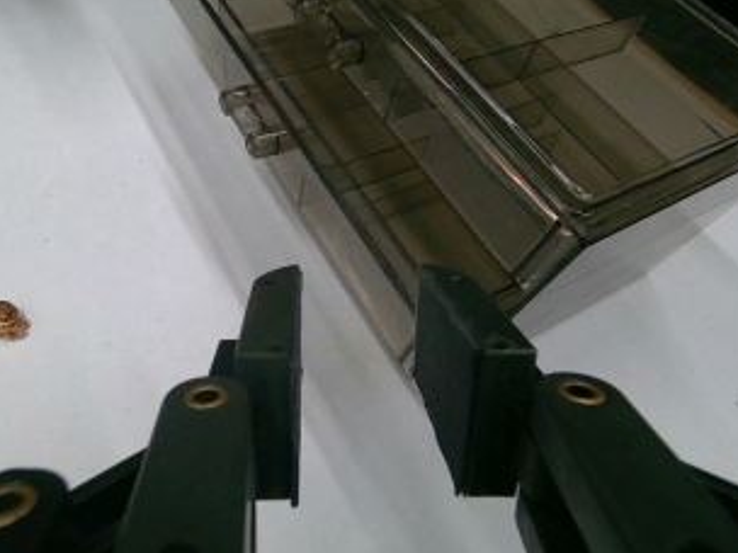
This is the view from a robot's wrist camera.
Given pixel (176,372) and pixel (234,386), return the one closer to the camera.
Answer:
pixel (234,386)
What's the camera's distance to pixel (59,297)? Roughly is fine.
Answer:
approx. 20 cm
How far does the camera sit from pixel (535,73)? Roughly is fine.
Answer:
approx. 22 cm
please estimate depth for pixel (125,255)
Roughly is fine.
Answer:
approx. 22 cm
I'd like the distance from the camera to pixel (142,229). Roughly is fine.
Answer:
approx. 23 cm
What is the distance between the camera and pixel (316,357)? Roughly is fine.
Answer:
approx. 21 cm
